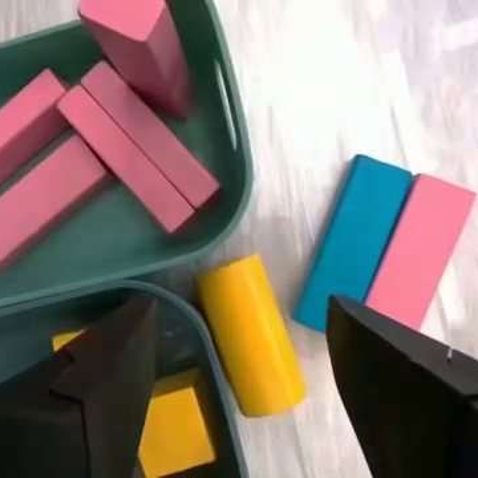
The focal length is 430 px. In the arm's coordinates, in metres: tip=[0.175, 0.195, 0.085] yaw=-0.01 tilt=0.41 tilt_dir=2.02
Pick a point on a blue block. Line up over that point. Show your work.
Blue block: at (365, 211)
Spot straight below the gripper: (267, 285)
Error right in the picture ≈ 0.040 m
Error up in the picture ≈ 0.030 m
Picture right, in the arm's axes = (cos(yaw), sin(yaw)) = (cos(-0.01), sin(-0.01)) = (1.000, -0.010)
Picture up, in the arm's axes = (-sin(yaw), cos(yaw)) = (0.010, 1.000)
Move = error right × picture right + error up × picture up = 0.040 × (1.000, -0.010) + 0.030 × (0.010, 1.000) = (0.040, 0.030) m
New position = tip + move = (0.175, 0.195) + (0.040, 0.030) = (0.215, 0.225) m
Distance to move = √(0.040² + 0.030²) = 0.050 m
Already lined up (within 0.02 m)? 0.050 ≥ 0.02, so no
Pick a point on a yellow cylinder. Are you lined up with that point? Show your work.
Yellow cylinder: at (237, 292)
Spot straight below the gripper: (267, 285)
Error right in the picture ≈ -0.012 m
Error up in the picture ≈ -0.002 m
Picture right, in the arm's axes = (cos(yaw), sin(yaw)) = (cos(-0.01), sin(-0.01)) = (1.000, -0.010)
Picture up, in the arm's axes = (-sin(yaw), cos(yaw)) = (0.010, 1.000)
Move = error right × picture right + error up × picture up = -0.012 × (1.000, -0.010) + (-0.002) × (0.010, 1.000) = (-0.012, -0.002) m
New position = tip + move = (0.175, 0.195) + (-0.012, -0.002) = (0.163, 0.193) m
Distance to move = √((-0.012)² + (-0.002)²) = 0.012 m
Lined up (within 0.02 m)? 0.012 < 0.02, so yes
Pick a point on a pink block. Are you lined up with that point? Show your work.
Pink block: at (27, 124)
Spot straight below the gripper: (267, 285)
Error right in the picture ≈ -0.101 m
Error up in the picture ≈ 0.068 m
Picture right, in the arm's axes = (cos(yaw), sin(yaw)) = (cos(-0.01), sin(-0.01)) = (1.000, -0.010)
Picture up, in the arm's axes = (-sin(yaw), cos(yaw)) = (0.010, 1.000)
Move = error right × picture right + error up × picture up = -0.101 × (1.000, -0.010) + 0.068 × (0.010, 1.000) = (-0.100, 0.069) m
New position = tip + move = (0.175, 0.195) + (-0.100, 0.069) = (0.075, 0.264) m
Distance to move = √((-0.100)² + 0.069²) = 0.121 m
Lined up (within 0.02 m)? 0.121 ≥ 0.02, so no
